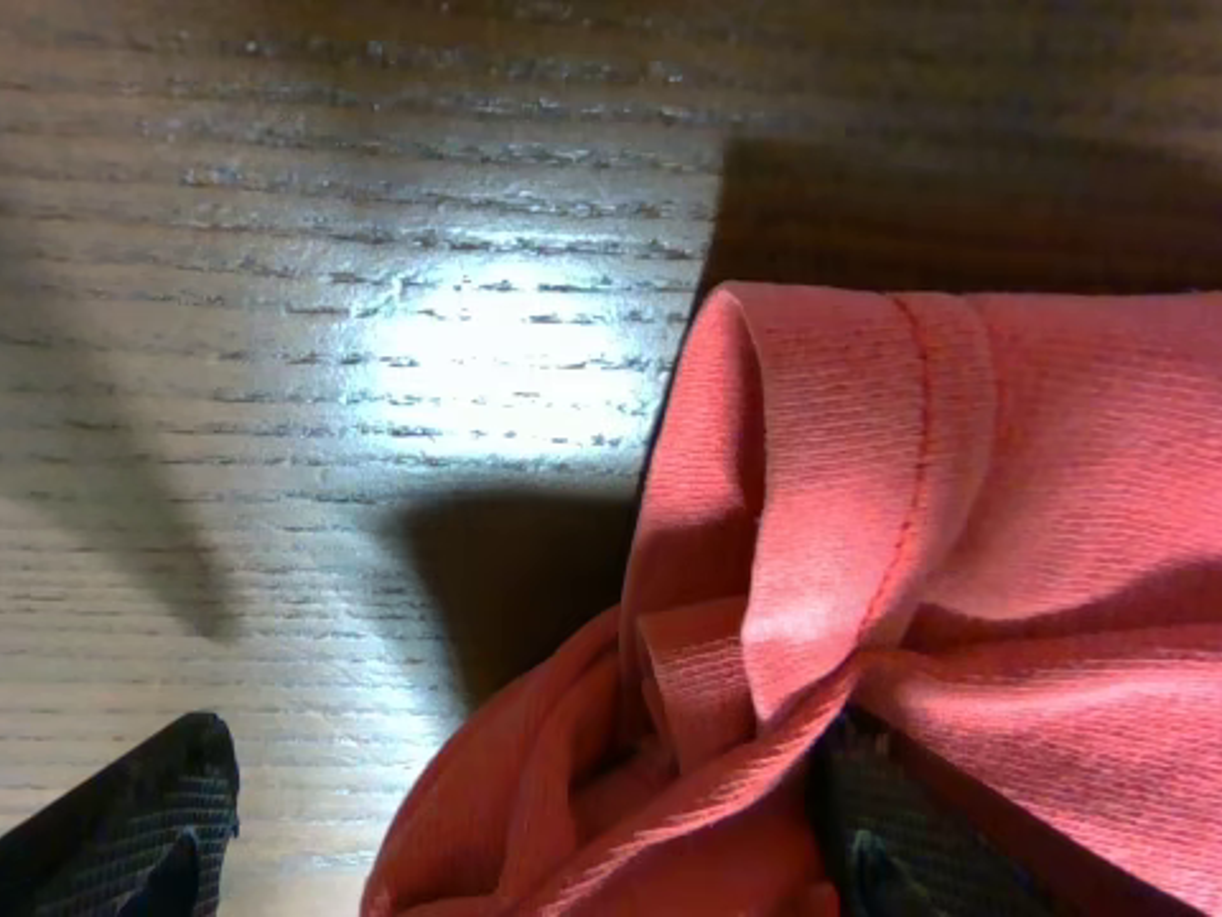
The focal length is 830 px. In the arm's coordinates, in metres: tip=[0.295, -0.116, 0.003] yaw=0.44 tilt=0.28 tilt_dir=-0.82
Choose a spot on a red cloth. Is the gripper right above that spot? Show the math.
Red cloth: at (986, 523)
Spot straight below the gripper: (507, 640)
Error right in the image ≈ 0.046 m
Error up in the image ≈ 0.030 m
Image right, in the arm's axes = (cos(yaw), sin(yaw)) = (cos(0.44), sin(0.44)) = (0.905, 0.426)
Image up, in the arm's axes = (-sin(yaw), cos(yaw)) = (-0.426, 0.905)
Move = error right × image right + error up × image up = 0.046 × (0.905, 0.426) + 0.030 × (-0.426, 0.905) = (0.029, 0.047) m
Goal = tip + move = (0.295, -0.116) + (0.029, 0.047) = (0.324, -0.069) m
Distance to move = √(0.029² + 0.047²) = 0.055 m
Lined up (within 0.02 m)? 0.055 ≥ 0.02, so no
